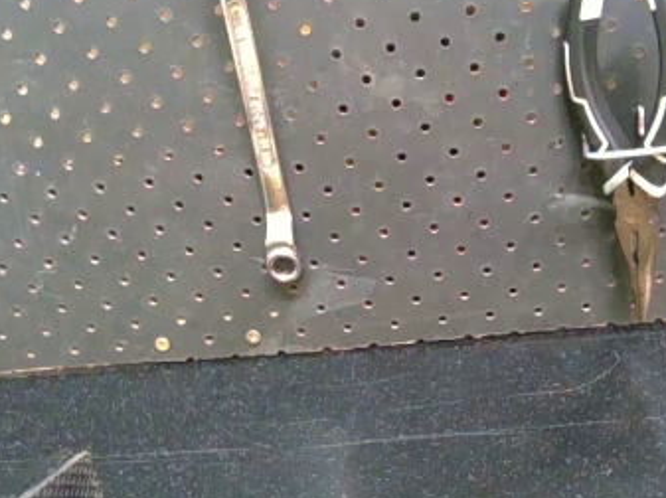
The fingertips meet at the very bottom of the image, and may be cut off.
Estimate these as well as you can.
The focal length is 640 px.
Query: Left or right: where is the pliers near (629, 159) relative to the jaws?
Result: right
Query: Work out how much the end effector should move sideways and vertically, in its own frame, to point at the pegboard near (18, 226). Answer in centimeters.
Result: left: 21.4 centimeters, down: 6.6 centimeters
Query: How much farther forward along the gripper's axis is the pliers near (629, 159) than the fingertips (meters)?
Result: 0.212 meters
